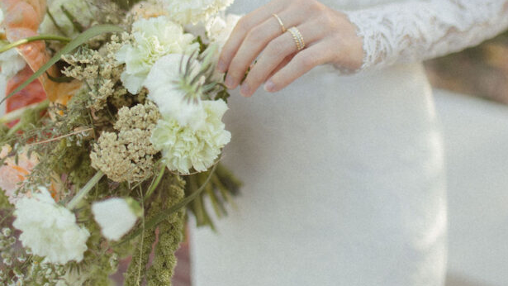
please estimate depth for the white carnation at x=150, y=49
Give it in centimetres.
108
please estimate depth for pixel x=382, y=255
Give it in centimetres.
140
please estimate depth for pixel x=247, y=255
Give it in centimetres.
146
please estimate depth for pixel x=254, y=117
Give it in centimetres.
142
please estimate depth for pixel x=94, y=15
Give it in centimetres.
121
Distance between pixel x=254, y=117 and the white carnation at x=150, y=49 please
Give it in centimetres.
36
